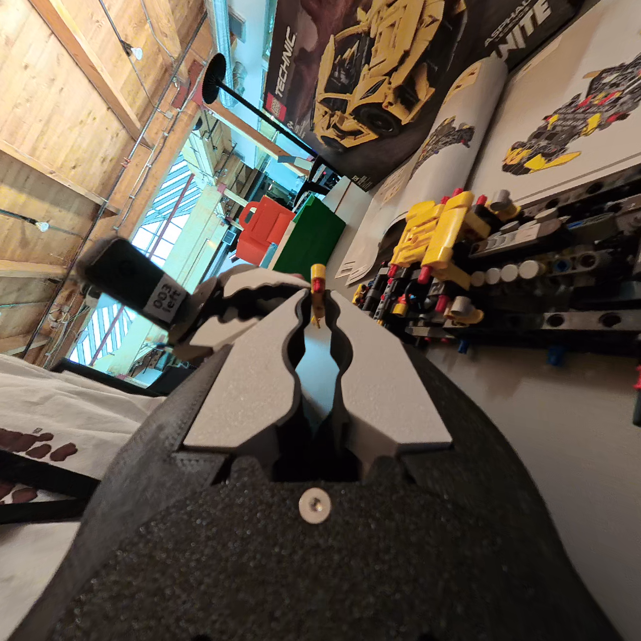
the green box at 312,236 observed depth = 23 inches
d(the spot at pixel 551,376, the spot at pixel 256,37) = 259 inches
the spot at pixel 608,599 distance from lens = 3 inches
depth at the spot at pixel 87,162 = 148 inches
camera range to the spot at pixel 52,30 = 100 inches
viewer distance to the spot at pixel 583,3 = 9 inches
